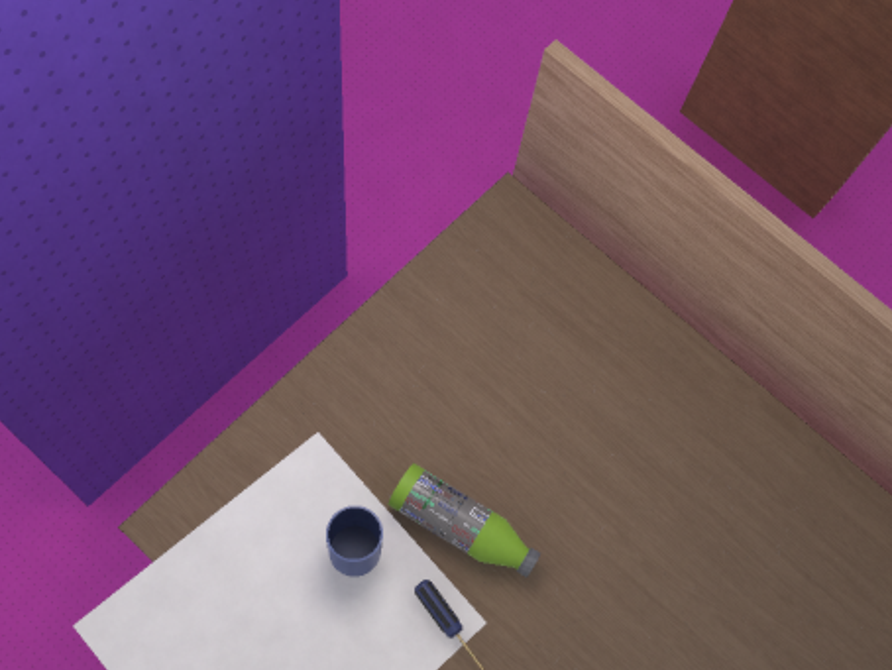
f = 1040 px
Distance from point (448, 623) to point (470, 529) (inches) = 4.0
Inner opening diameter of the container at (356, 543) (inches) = 2.1
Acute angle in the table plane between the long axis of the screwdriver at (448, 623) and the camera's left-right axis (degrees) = 53
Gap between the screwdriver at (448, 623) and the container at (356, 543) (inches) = 1.9
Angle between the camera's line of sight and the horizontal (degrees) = 67
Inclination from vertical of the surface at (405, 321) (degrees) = 90
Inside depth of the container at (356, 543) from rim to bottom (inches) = 3.2
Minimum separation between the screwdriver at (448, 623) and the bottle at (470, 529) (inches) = 1.7
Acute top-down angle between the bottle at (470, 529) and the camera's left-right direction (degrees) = 32
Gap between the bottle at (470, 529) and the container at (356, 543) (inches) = 1.1
